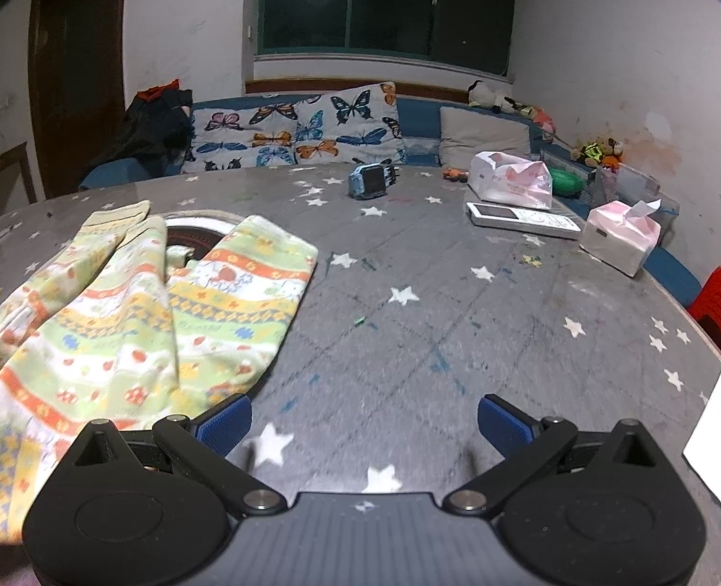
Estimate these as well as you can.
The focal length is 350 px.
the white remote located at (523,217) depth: 40 cm
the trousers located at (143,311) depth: 19 cm
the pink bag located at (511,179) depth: 45 cm
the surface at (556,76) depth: 185 cm
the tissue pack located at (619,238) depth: 33 cm
